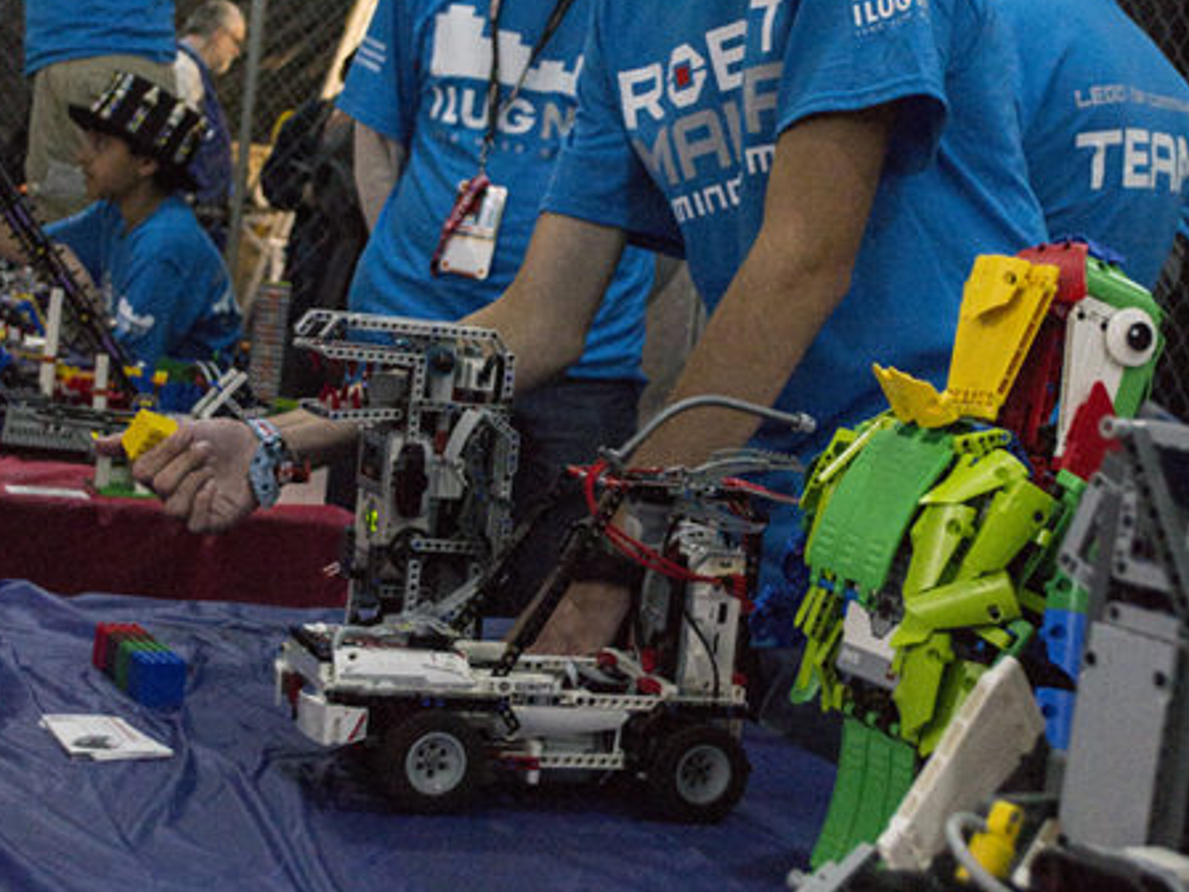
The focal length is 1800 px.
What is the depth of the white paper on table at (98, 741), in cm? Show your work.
Edges: (42, 717), (171, 757)
Actual size ≈ 13.2 cm
Apparent size = √((171 - 42)² + (757 - 717)²) = 135 px
Depth = focal length × actual size / apparent size = 1800 × 13.2 / 135 = 176.0 cm
